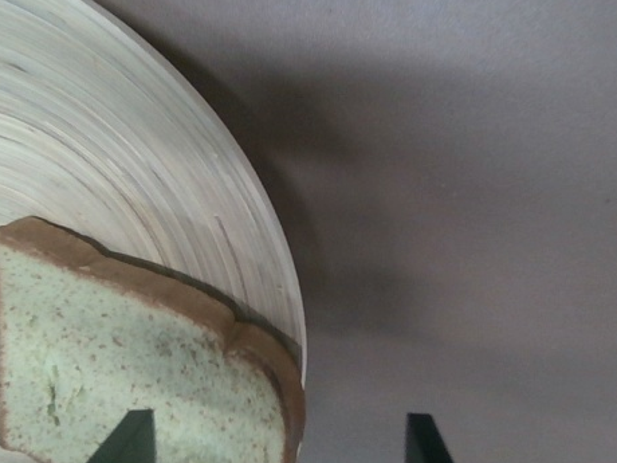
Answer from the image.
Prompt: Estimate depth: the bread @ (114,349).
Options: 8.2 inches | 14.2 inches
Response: 8.2 inches

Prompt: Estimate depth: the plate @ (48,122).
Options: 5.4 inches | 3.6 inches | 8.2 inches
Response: 8.2 inches

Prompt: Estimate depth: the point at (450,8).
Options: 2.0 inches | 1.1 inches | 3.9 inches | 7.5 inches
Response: 7.5 inches

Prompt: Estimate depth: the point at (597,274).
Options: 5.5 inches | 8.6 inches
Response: 8.6 inches

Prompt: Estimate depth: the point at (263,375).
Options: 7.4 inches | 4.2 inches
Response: 7.4 inches

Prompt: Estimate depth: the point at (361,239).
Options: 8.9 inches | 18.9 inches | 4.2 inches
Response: 8.9 inches

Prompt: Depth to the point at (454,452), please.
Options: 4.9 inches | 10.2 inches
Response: 10.2 inches

